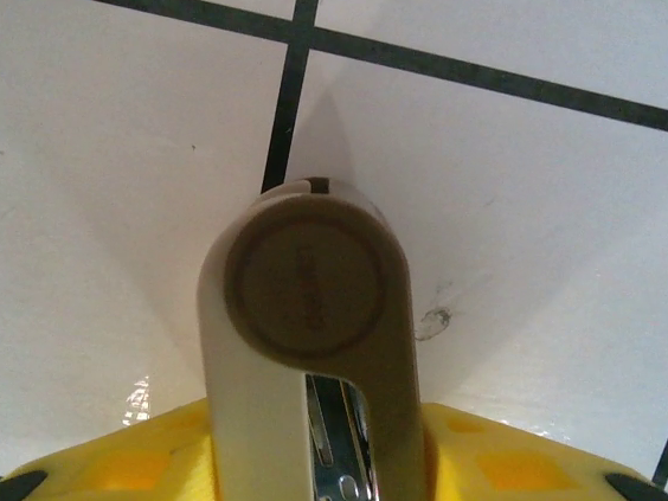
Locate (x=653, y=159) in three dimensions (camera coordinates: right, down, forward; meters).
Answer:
(0.063, -0.018, 0.094)

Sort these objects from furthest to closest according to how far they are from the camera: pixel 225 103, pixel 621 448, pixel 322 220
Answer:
pixel 621 448, pixel 225 103, pixel 322 220

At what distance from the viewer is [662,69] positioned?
0.297ft

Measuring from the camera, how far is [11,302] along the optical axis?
89 millimetres

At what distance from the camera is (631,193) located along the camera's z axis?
0.312 feet

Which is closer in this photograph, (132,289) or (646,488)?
(646,488)

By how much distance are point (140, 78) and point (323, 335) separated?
5.7cm

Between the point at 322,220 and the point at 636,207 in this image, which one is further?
the point at 636,207

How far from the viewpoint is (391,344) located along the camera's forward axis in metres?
0.066

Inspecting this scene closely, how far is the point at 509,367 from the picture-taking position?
10.1 centimetres

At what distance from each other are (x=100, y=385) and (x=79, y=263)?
26mm

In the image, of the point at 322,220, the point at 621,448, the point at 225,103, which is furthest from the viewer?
the point at 621,448

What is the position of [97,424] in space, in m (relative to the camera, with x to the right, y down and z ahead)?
(-0.050, 0.037, 0.096)

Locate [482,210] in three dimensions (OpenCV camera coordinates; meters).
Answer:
(0.029, -0.008, 0.093)

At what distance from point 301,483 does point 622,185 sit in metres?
0.083

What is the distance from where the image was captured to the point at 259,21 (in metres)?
0.082

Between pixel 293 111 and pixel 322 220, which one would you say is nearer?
pixel 322 220

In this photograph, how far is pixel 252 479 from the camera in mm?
72

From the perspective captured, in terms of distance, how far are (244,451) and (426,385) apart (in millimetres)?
45

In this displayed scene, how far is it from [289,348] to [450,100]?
0.055 m

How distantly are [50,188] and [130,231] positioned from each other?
0.65 inches

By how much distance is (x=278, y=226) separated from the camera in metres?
0.062

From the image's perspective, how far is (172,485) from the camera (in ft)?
0.198
